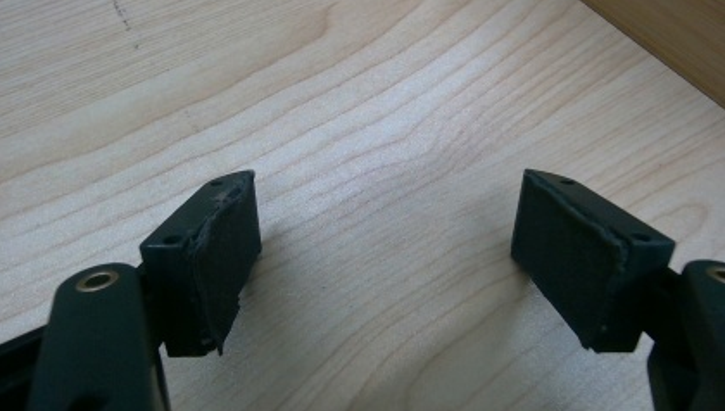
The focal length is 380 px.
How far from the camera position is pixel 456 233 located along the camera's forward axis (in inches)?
4.13

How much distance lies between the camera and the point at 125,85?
127 millimetres

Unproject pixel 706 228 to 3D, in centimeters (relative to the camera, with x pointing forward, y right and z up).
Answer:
(10.6, 9.9, -0.7)

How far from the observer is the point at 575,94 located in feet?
0.416

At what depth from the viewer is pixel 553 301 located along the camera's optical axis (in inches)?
3.10

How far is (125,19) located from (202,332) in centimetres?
13.6

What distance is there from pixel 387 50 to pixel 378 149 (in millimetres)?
42

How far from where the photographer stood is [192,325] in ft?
0.201

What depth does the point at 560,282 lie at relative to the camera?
0.247ft

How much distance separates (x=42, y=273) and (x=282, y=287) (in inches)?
2.53

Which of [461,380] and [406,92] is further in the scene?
[406,92]

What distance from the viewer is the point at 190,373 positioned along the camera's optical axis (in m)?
0.089

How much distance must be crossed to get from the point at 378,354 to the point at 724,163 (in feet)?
0.399

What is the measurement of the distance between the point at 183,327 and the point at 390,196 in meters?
0.066

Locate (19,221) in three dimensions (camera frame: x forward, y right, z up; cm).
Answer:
(10.5, -9.7, -0.5)

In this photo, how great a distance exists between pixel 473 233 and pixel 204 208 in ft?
0.232

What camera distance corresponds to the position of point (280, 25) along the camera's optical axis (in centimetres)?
14.0

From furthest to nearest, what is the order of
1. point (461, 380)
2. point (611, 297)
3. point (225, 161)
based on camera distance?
point (225, 161), point (461, 380), point (611, 297)

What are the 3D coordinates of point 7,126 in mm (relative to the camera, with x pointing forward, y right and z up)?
(119, -113, 25)

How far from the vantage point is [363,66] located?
0.431ft

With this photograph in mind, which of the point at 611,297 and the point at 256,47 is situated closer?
the point at 611,297

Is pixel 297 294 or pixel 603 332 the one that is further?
pixel 297 294

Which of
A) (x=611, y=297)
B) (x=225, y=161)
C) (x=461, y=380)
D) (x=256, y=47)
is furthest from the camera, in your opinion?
(x=256, y=47)
